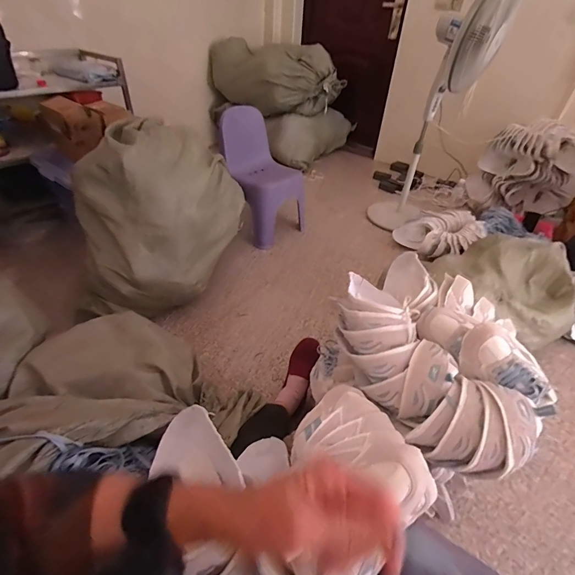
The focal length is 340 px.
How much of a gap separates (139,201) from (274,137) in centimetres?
133.2

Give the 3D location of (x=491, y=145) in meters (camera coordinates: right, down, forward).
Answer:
(1.128, -0.784, 1.901)

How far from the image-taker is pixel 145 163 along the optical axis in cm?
104.6

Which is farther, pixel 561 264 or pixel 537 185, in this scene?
pixel 537 185

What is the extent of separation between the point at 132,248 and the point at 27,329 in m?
0.440

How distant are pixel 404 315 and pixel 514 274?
0.793 metres

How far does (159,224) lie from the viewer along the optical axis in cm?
118.2

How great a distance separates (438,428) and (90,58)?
1.834m

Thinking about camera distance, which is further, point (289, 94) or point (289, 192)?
point (289, 94)

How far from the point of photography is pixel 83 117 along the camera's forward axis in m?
1.282

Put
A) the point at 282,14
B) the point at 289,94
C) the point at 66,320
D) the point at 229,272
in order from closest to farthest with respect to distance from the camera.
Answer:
the point at 66,320 < the point at 229,272 < the point at 289,94 < the point at 282,14

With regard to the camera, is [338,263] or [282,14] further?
[282,14]

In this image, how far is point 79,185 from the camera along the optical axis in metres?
1.084

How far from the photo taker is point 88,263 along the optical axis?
1.334 meters

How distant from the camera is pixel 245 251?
166.7 centimetres

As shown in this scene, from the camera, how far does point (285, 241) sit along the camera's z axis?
176.5 centimetres

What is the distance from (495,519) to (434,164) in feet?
6.757

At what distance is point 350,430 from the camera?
0.599 m

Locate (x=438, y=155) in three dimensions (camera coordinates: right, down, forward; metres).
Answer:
(1.003, -0.872, 2.274)

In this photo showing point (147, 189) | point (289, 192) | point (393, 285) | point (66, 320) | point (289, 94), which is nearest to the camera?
point (393, 285)

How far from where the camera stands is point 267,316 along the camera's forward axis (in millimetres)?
1381

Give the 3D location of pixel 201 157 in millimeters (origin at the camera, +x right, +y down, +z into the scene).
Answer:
(-290, -438, 1156)

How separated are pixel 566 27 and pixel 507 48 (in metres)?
0.259
